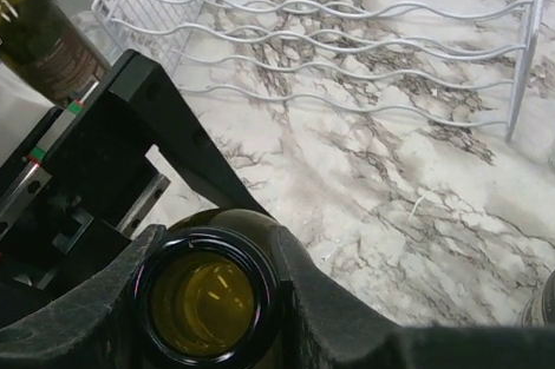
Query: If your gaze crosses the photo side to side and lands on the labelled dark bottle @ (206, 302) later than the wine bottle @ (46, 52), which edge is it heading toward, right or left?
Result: right
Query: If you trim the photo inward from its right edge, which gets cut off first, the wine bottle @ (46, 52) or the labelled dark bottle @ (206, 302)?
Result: the labelled dark bottle
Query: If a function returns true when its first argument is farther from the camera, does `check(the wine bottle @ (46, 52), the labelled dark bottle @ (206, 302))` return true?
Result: yes
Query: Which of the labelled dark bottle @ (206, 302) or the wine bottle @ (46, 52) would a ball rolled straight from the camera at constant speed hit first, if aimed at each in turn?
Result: the labelled dark bottle
